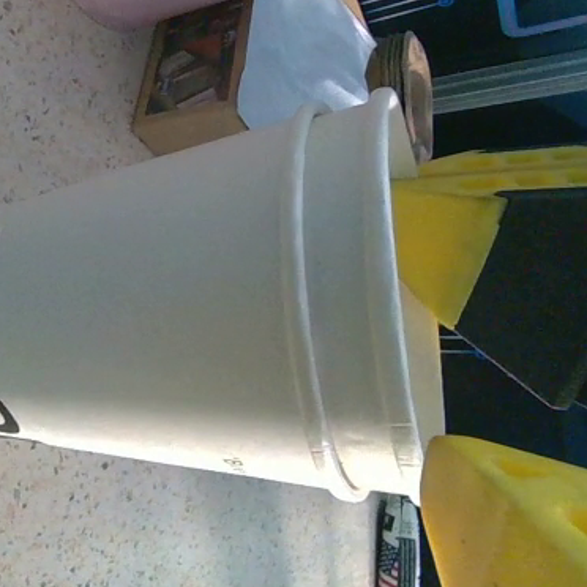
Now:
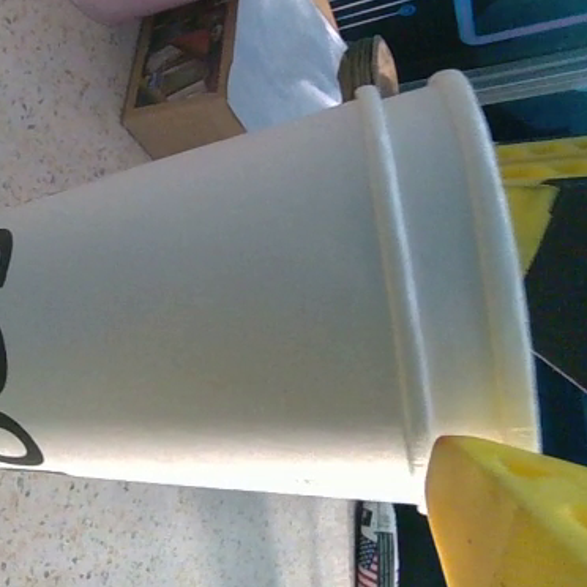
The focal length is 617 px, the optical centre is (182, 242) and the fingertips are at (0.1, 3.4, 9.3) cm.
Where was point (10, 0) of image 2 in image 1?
[14, 11]
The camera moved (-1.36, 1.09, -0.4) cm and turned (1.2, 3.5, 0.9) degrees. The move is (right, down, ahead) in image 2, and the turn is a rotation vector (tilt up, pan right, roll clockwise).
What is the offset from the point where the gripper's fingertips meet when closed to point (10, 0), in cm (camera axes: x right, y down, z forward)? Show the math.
Match in image 1: (14, 11)
Lens distortion: small
With the camera's turn undone = (14, 11) rotated by (-1.2, -3.5, -0.9) degrees = (-29, 24)
Parallax in x = -29 - 10 = -39 px
Pixels from centre = -29 - 182 = -211 px
Depth = (focal length · move right - pixels from centre · move ahead) / parallax = (617 · (-1.36) - (-211) · (-0.4)) / (-39) = (-839.12 - 84.4) / (-39) = -923.52 / (-39) = 23.7 cm
Right of the camera = (x - centre x) · depth / focal length = (10 - 182) · 23.7 / 617 = -6.6 cm
Down from the camera = (y - centre y) · depth / focal length = (0 - 242) · 23.7 / 617 = -9.3 cm
Offset = (right, down, depth) - fingertips = (-6.6, -9.3, 23.7) - (0.1, 3.4, 9.3) = (-6.7, -12.7, 14.4) cm
Would closing now pinch that exact spot? no
